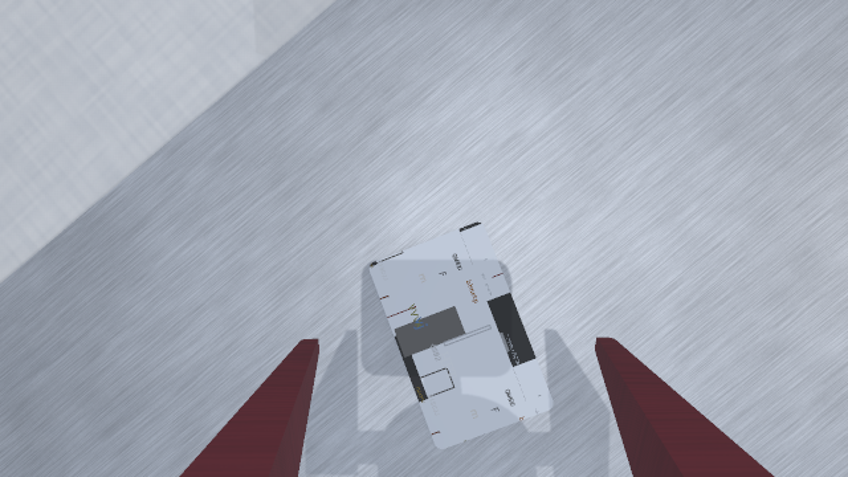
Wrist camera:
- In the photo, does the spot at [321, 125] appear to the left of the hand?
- Yes.
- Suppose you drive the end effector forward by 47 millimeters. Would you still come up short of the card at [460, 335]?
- Yes.
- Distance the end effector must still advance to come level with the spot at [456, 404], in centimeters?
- 5.8 centimeters forward.
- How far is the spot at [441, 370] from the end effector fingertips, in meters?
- Estimated at 0.093 meters.
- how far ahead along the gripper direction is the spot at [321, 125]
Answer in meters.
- Something like 0.126 meters.
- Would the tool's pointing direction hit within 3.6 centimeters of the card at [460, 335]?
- No.
